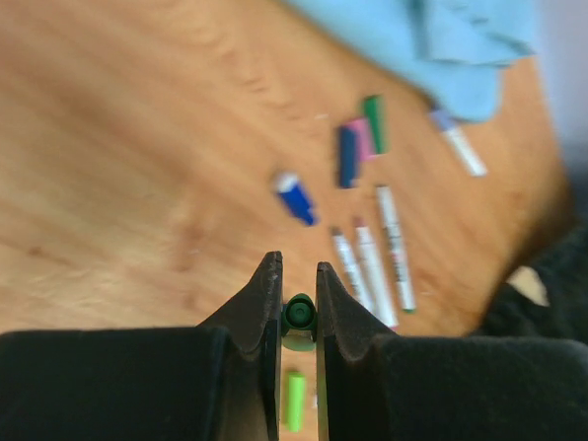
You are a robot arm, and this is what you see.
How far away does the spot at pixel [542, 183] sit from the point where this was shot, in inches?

23.1in.

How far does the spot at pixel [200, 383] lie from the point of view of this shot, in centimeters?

3.9cm.

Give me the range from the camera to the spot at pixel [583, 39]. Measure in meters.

0.464m.

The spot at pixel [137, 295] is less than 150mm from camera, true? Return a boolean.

False

